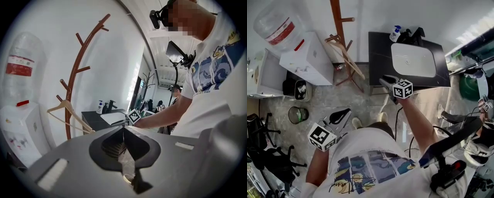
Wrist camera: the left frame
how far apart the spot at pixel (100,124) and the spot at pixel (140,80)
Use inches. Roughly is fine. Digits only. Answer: 81
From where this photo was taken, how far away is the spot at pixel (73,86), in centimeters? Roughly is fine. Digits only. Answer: 47
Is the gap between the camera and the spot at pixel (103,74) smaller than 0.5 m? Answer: Nope
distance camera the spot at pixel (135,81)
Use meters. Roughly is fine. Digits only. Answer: 1.37
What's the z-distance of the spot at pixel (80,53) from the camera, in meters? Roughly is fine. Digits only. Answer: 0.25
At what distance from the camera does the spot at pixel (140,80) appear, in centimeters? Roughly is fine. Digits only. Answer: 213
